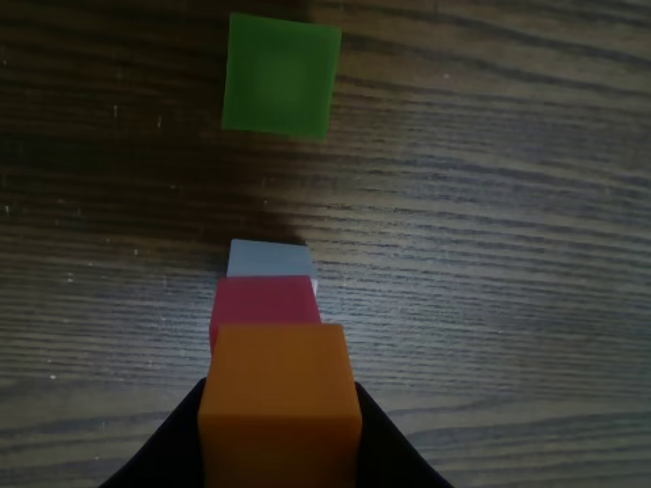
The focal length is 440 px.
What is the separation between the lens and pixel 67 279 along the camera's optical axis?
0.453 feet

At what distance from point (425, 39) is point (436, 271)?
0.245ft

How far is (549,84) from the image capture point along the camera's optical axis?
0.465 feet

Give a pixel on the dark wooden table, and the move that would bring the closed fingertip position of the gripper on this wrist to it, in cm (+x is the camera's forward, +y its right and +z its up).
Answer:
[11, 204], offset (3.1, -8.7, 4.9)

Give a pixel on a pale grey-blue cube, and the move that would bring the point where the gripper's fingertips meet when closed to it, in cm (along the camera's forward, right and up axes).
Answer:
[266, 255], offset (4.1, -0.7, 3.2)

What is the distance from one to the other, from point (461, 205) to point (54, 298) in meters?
0.141

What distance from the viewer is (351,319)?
16.0 cm

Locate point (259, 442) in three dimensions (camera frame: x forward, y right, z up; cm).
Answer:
(7.2, -1.1, -3.3)

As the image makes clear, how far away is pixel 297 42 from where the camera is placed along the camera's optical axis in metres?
0.102

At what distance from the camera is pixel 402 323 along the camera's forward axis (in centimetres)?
16.4

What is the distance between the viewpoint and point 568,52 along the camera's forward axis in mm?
139

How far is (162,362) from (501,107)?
0.142m

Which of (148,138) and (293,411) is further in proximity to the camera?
(148,138)

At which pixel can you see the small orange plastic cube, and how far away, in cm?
(282,393), 7.6 cm

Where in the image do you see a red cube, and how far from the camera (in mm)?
[265, 305], 109 mm

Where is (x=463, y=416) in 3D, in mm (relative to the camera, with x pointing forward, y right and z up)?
(185, 55, -70)

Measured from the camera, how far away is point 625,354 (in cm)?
18.5

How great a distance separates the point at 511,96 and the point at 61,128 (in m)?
0.136

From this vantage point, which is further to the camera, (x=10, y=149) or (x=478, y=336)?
(x=478, y=336)

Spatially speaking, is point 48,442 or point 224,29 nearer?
point 224,29

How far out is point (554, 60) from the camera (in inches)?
5.49

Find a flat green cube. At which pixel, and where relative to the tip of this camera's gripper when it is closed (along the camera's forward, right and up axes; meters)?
(282,75), offset (0.008, 0.001, 0.076)
